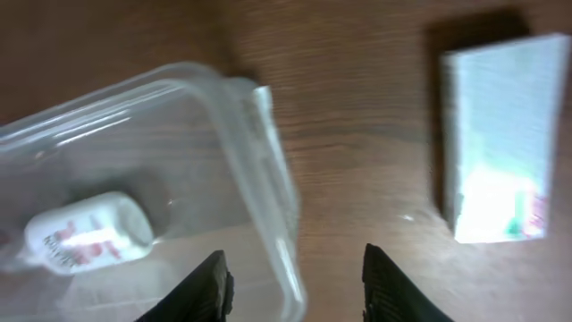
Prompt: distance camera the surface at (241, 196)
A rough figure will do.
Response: The depth is 0.24 metres.

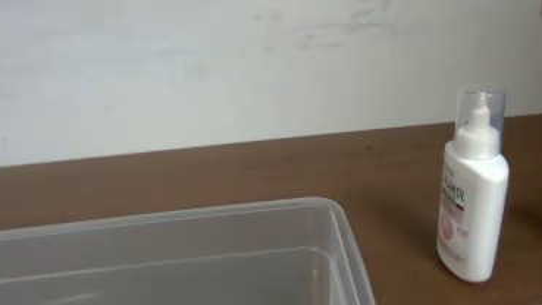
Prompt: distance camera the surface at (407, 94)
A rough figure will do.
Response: The depth is 0.61 metres.

